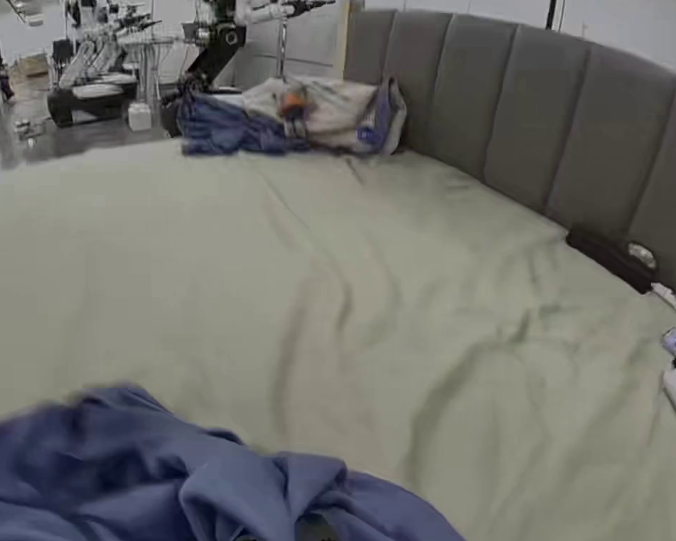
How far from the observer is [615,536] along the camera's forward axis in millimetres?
171

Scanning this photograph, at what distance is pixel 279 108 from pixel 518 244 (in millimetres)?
569

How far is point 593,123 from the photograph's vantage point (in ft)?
1.984

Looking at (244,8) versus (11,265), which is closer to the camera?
(11,265)

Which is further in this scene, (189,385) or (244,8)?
(244,8)

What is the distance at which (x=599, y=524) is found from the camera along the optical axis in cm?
17.9

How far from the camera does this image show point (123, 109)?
126.02 inches

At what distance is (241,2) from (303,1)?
0.366 metres

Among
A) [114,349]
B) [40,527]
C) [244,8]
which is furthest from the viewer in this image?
[244,8]

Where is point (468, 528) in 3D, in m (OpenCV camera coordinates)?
(0.071, 0.127, 0.170)

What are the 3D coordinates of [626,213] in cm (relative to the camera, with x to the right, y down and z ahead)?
(50.1, -12.0, 59.6)

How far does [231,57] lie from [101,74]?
186.1 cm

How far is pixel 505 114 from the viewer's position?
0.736 meters

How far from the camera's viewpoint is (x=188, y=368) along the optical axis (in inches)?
9.09

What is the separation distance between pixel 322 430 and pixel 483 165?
2.440ft

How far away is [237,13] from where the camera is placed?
2067 millimetres

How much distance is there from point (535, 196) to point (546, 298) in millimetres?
424

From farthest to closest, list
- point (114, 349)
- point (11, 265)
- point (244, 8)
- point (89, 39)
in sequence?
1. point (89, 39)
2. point (244, 8)
3. point (11, 265)
4. point (114, 349)

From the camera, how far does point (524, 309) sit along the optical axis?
356mm

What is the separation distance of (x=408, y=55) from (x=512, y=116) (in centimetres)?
29.9

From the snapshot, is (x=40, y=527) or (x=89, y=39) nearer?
(x=40, y=527)

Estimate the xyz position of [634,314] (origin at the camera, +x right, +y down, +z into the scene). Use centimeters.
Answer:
(35.4, 3.5, 40.1)

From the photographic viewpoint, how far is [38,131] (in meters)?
2.798
